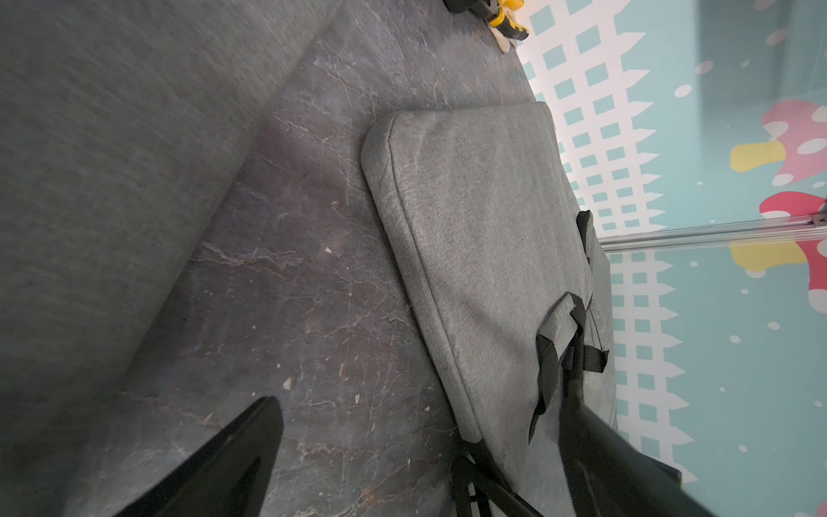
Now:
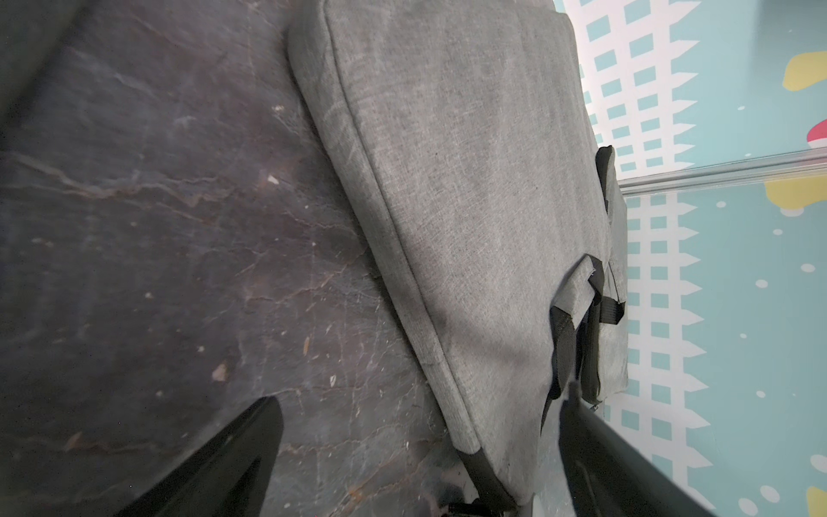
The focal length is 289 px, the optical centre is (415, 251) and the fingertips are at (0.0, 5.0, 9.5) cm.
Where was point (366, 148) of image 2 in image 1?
[408, 218]
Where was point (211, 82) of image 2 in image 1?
[298, 190]
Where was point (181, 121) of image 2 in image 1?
[280, 216]
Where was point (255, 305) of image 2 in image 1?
[311, 337]
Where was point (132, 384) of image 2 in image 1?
[240, 386]
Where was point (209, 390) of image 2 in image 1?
[280, 396]
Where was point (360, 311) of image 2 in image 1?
[378, 346]
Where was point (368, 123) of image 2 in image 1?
[409, 204]
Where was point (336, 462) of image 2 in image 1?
[355, 466]
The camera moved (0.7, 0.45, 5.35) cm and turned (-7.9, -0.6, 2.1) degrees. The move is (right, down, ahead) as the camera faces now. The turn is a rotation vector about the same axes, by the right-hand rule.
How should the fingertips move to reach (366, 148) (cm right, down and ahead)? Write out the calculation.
In image 1: (408, 218)
Lens distortion: small, but non-square pixels can throw off triangulation
Estimated depth ≈ 11.4 cm
Right of the camera ≈ -2.0 cm
Down from the camera ≈ -3.8 cm
Offset = (right, down, depth) − fingertips = (-2.0, -3.8, 11.4) − (0.0, 5.0, 9.5) = (-2.0, -8.8, 1.9) cm
Would closing now pinch that exact spot? no
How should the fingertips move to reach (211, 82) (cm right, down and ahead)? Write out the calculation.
In image 1: (298, 190)
Lens distortion: small
With the camera's turn undone = (298, 190) rotated by (7.9, 0.6, -2.1) degrees = (294, 152)
Parallax in x = 294 − 211 = 83 px
Pixels from centre = 294 − 415 = -121 px
Depth = (focal length × move right − pixels from centre × move ahead) / parallax = (289 × 0.7 − (-121) × 5.35) / 83 = (202.3 − (-647.35)) / 83 = 849.65 / 83 = 10.2 cm
Right of the camera ≈ -7.2 cm
Down from the camera ≈ -5.6 cm
Offset = (right, down, depth) − fingertips = (-7.2, -5.6, 10.2) − (0.0, 5.0, 9.5) = (-7.2, -10.6, 0.7) cm
Would closing now pinch that exact spot? no
